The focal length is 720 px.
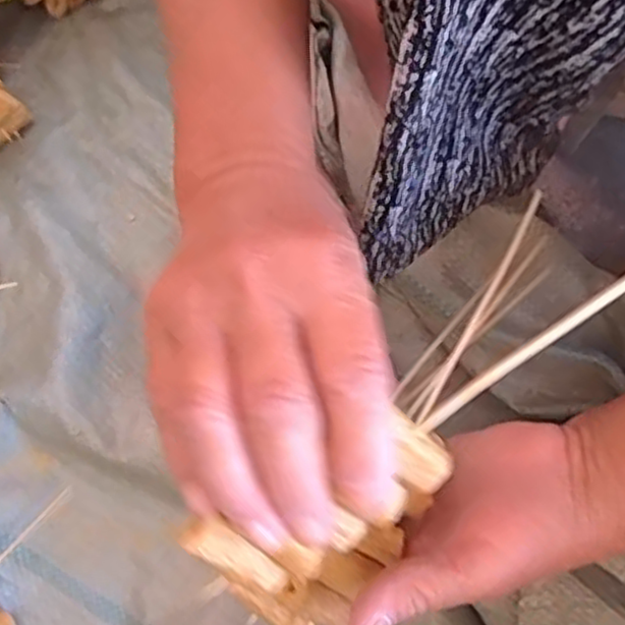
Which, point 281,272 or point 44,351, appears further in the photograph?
point 44,351

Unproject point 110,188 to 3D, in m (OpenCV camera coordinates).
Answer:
(-0.151, -0.092, 0.538)

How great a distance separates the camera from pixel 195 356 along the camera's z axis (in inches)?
8.90

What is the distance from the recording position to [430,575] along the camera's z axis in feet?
0.913

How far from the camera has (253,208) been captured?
26.5 centimetres

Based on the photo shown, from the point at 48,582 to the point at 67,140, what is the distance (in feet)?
1.050

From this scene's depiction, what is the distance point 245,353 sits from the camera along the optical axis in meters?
0.219

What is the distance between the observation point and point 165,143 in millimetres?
558

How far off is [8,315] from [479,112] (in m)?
0.354

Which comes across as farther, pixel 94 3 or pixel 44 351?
pixel 94 3

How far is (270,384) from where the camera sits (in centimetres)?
21.3

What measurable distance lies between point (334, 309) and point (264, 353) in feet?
0.085

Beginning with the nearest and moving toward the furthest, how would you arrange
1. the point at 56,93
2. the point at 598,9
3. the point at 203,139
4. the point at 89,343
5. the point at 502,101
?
the point at 598,9 → the point at 203,139 → the point at 502,101 → the point at 89,343 → the point at 56,93

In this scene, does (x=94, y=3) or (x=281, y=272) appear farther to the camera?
(x=94, y=3)

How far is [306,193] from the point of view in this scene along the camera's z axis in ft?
0.873

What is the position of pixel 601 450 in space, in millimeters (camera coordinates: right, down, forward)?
(116, 56, 300)

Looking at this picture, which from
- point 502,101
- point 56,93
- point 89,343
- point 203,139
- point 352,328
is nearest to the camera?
point 352,328

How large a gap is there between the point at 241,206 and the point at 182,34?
0.260ft

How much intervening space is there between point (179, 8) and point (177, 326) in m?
0.137

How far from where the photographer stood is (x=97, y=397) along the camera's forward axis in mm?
464

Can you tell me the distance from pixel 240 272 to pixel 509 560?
155 millimetres

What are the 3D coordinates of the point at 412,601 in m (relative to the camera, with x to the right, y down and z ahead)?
(0.038, 0.111, 0.275)

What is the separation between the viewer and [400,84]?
0.270m
